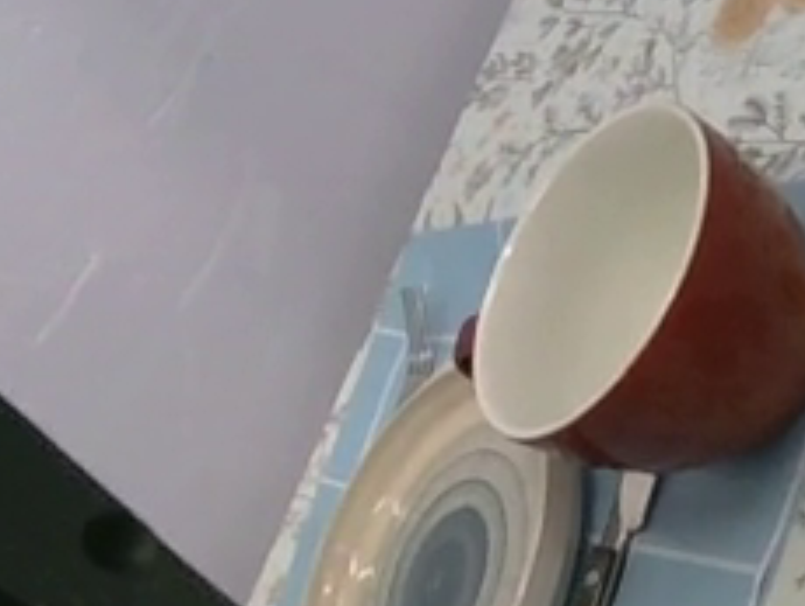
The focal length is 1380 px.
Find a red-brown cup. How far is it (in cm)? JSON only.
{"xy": [652, 334], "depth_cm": 37.6}
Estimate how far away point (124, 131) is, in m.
0.72
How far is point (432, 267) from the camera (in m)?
0.70
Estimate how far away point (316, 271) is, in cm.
78.2
